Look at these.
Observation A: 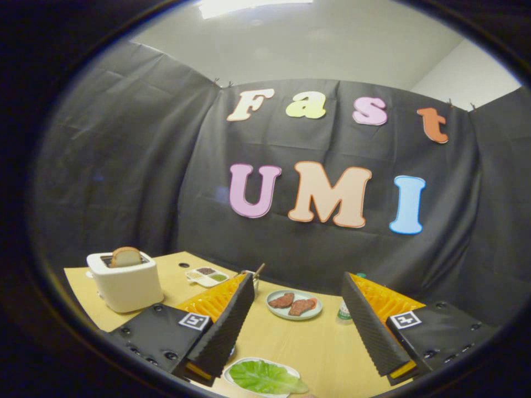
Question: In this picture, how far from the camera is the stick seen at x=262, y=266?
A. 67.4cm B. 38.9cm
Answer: A

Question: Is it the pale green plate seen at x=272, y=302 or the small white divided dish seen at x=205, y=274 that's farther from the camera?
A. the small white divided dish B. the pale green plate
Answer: A

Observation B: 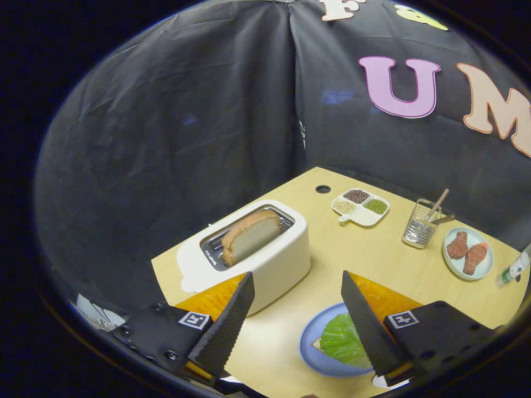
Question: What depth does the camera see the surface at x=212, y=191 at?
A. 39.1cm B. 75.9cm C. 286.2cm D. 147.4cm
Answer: B

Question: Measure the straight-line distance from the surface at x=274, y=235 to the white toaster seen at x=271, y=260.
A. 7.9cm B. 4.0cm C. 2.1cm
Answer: B

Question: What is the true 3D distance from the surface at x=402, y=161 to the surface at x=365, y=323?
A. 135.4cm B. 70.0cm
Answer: B

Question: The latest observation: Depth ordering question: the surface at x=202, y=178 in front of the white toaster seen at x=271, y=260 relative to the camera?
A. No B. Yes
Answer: A

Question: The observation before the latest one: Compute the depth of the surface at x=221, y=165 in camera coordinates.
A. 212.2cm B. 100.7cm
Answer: B

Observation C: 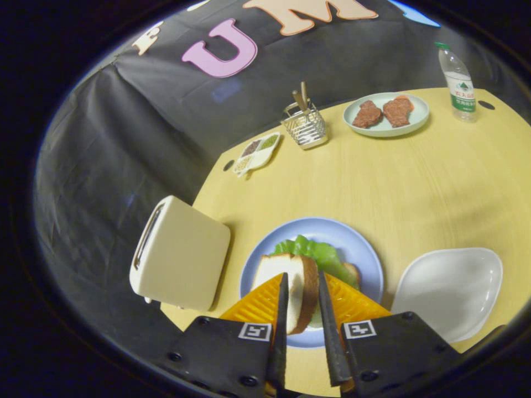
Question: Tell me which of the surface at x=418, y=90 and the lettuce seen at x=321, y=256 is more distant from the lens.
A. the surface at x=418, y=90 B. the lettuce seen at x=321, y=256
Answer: A

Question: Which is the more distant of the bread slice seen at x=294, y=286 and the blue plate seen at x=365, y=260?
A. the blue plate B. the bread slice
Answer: A

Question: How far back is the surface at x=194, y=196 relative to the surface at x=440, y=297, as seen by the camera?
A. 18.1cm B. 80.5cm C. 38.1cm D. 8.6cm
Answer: B

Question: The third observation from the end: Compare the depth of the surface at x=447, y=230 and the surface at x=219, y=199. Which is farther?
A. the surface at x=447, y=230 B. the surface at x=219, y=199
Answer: B

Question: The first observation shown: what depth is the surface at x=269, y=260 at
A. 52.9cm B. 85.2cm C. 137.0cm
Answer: B

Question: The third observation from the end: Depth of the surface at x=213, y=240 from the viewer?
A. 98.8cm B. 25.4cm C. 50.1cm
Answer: A

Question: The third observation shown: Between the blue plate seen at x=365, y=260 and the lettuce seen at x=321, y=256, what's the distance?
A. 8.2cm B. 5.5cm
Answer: B

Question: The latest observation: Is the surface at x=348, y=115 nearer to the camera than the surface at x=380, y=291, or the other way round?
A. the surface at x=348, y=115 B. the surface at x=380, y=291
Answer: B

